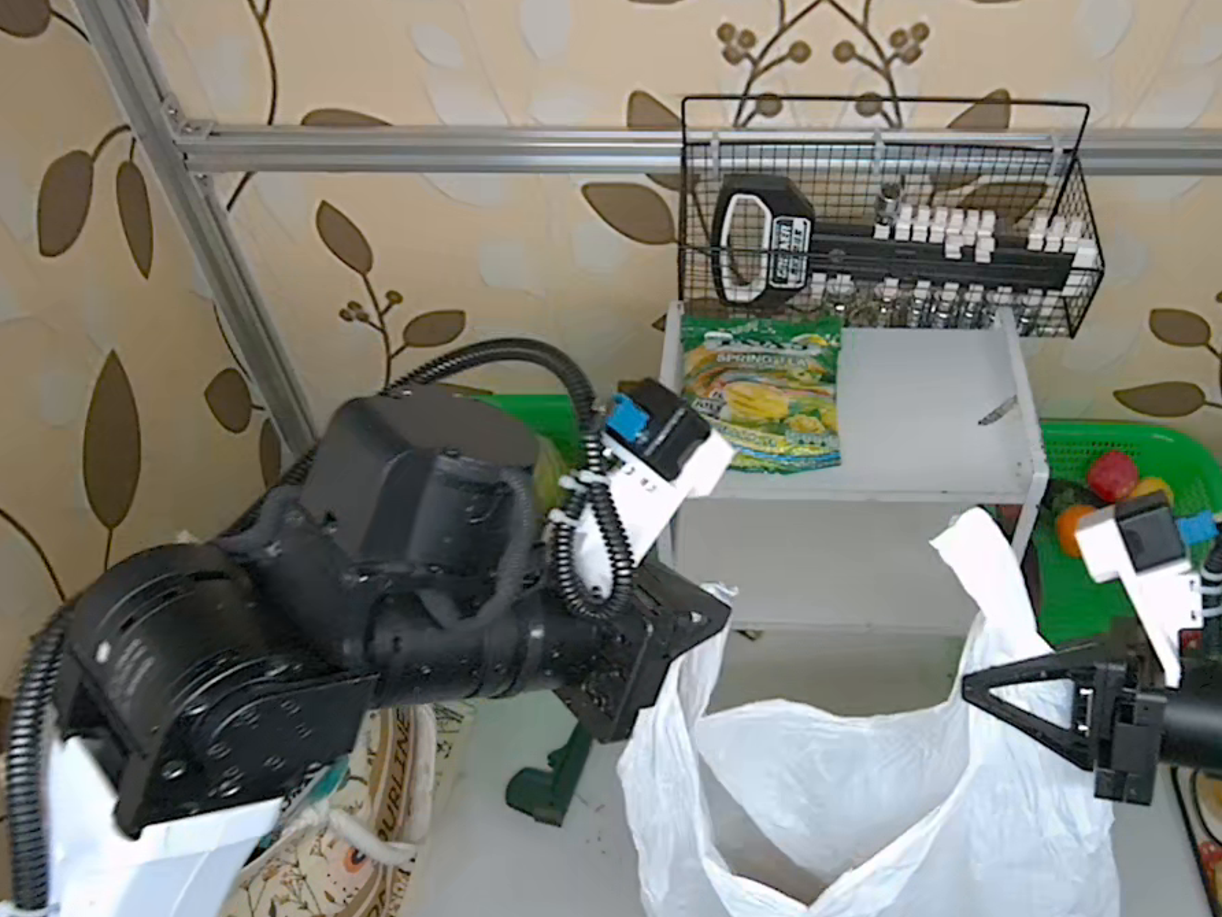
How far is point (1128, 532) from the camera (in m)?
0.50
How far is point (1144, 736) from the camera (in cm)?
48.9
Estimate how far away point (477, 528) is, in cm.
34.8
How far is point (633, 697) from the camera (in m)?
0.43
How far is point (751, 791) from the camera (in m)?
0.67
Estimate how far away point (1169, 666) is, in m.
0.50
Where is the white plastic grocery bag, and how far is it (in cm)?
(840, 876), 57.6 cm
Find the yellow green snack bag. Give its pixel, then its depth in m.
(771, 391), 0.783 m
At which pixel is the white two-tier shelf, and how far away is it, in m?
(928, 409), 0.815 m
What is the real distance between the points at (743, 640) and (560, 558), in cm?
66.4
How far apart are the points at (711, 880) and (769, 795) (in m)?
0.09
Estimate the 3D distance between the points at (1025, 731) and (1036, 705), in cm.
1.5
